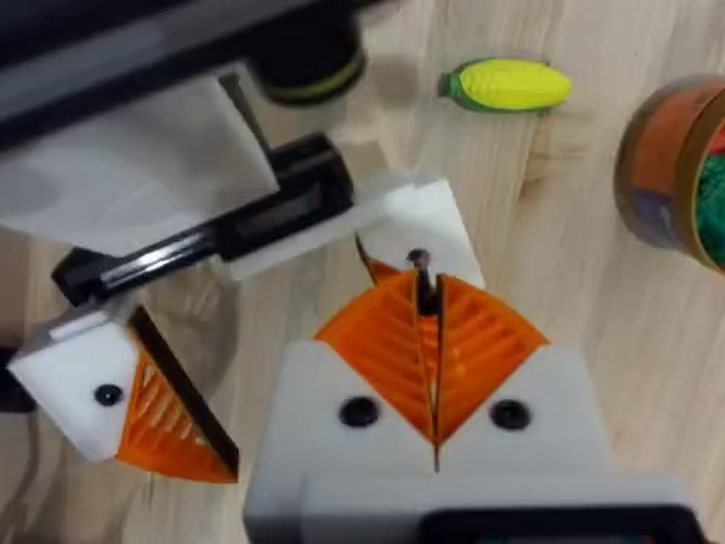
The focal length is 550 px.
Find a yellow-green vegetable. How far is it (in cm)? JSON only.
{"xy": [506, 86], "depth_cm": 35.9}
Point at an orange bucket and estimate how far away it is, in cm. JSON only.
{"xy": [656, 166], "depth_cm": 37.7}
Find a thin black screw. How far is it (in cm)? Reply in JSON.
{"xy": [420, 271], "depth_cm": 19.1}
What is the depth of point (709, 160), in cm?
36.0
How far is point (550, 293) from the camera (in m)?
0.453
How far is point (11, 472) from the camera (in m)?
0.395
